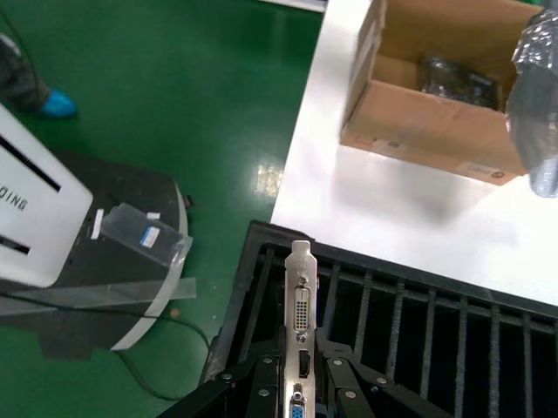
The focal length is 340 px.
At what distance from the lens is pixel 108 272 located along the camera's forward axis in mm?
895

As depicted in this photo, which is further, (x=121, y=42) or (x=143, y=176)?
(x=121, y=42)

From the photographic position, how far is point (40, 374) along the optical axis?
100.2 cm

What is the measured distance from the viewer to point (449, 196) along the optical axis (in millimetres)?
599

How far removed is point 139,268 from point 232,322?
664 millimetres

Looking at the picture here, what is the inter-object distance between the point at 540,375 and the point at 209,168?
1.100m

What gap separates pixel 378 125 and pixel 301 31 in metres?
1.240

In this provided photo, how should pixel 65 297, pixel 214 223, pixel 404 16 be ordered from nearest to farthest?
pixel 404 16 → pixel 65 297 → pixel 214 223

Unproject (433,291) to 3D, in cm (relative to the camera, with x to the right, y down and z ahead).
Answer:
(17.8, 9.3, 39.5)

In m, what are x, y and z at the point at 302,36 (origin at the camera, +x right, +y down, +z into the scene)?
(0.097, -0.803, 1.556)

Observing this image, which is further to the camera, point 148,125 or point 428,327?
point 148,125

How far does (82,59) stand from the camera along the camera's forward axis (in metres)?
1.367

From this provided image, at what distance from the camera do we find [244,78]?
56.30 inches

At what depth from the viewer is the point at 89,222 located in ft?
3.048

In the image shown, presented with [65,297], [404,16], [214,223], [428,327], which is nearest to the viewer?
[428,327]

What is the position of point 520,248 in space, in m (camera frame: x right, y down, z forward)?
(0.412, 0.064, 0.580)

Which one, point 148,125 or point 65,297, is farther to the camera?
point 148,125

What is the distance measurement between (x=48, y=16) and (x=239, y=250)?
1287 mm

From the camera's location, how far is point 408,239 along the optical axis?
1.845 feet

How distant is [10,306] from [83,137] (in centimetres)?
66.0

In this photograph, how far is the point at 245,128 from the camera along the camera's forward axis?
1347 millimetres

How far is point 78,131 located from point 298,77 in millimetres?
899

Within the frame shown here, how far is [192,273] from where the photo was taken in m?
1.135
